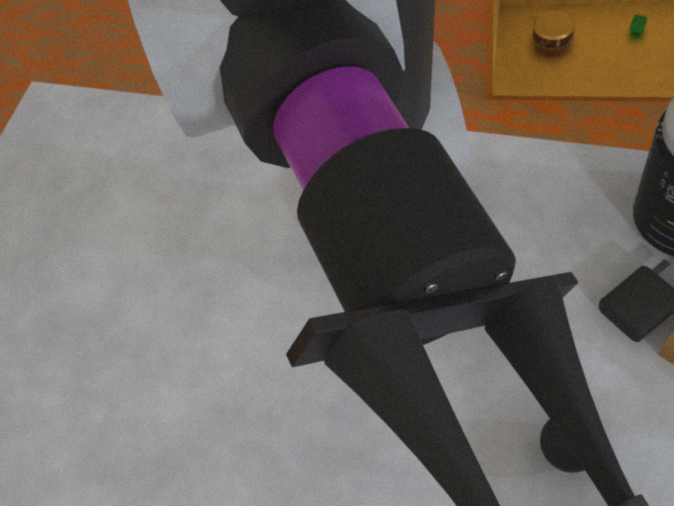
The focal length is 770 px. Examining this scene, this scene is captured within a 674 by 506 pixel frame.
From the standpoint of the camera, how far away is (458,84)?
64.85 inches

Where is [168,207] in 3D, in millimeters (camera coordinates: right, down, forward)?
(-163, -44, 748)

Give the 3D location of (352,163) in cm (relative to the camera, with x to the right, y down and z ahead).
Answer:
(0.6, -3.3, 28.5)

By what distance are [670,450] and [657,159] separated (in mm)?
212

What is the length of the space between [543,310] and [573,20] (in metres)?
1.49

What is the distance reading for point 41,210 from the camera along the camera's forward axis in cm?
77.3

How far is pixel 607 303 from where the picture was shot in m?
0.60

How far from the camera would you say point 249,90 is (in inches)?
12.44

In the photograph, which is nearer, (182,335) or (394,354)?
(394,354)

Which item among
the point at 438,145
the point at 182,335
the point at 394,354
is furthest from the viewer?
the point at 182,335

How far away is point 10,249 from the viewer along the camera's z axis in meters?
0.76

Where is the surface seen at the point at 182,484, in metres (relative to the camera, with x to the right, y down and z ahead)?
(-0.121, 0.182, 0.610)

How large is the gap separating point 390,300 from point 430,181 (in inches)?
1.84

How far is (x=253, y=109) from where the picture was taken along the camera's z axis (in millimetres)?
319

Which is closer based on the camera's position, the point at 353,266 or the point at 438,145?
the point at 353,266

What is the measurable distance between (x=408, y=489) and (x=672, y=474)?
0.621ft

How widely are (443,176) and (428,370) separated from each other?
2.93 inches

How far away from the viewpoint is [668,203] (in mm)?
584

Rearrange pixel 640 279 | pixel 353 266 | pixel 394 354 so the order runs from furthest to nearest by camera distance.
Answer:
pixel 640 279, pixel 353 266, pixel 394 354

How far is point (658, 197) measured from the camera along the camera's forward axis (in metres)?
0.59

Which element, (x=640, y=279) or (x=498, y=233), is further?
(x=640, y=279)

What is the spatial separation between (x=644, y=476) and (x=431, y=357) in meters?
0.18

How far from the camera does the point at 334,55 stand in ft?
1.03
